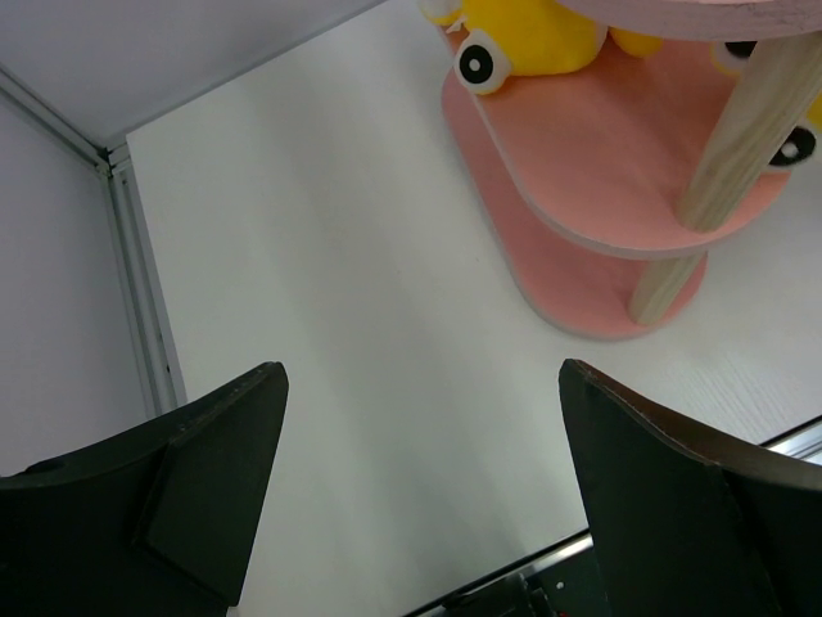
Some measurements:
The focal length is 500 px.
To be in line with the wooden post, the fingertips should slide 5.6 inches right.
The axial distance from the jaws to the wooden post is 4.9 inches.
